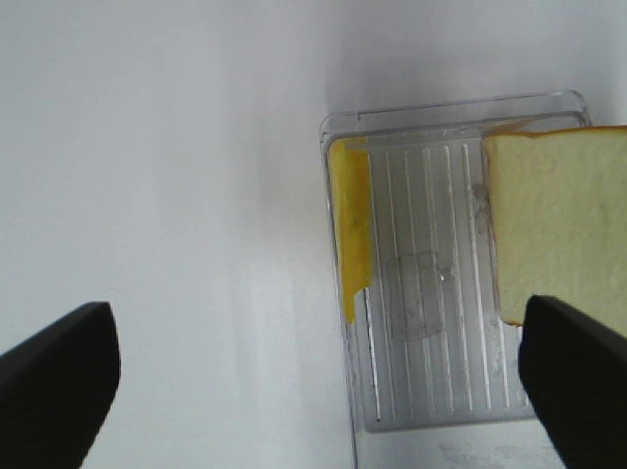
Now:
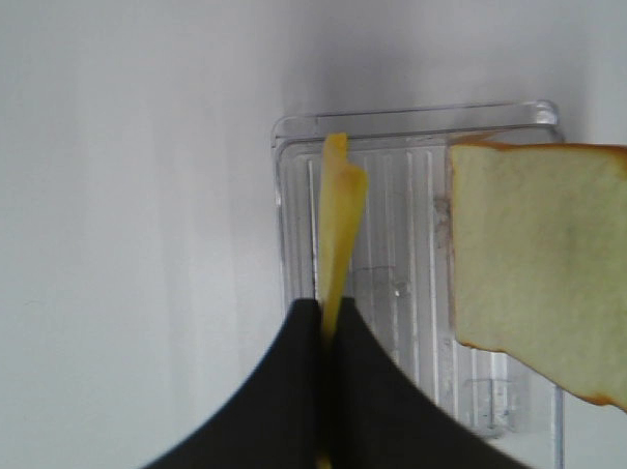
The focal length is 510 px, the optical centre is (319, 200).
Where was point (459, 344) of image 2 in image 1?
[505, 324]
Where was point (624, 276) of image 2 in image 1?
out of view
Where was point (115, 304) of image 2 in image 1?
[186, 298]
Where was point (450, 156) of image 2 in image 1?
[485, 147]
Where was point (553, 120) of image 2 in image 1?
[580, 108]
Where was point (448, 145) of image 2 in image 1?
[483, 137]
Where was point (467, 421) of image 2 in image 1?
[518, 401]
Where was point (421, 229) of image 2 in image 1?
[461, 216]
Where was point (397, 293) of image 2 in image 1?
[442, 277]
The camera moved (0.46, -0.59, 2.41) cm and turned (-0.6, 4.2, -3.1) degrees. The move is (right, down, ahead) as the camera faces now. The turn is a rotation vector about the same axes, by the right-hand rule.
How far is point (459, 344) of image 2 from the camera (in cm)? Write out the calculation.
Match in image 1: (505, 324)
Lens distortion: small
Without the rotation = (505, 324) rotated by (0.6, -4.2, 3.1) degrees = (457, 324)
Parallax in y = 324 - 344 = -20 px
Pixels from centre = 324 - 200 = 124 px
Depth = (focal length · move down - pixels from centre · move ahead) / parallax = (510 · (-0.59) - 124 · 2.41) / (-20) = (-300.9 - 298.84) / (-20) = -599.74 / (-20) = 30.0 cm
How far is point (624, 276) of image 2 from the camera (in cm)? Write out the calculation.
Match in image 1: out of view, so can't triangulate
Estimated depth ≈ 18.7 cm
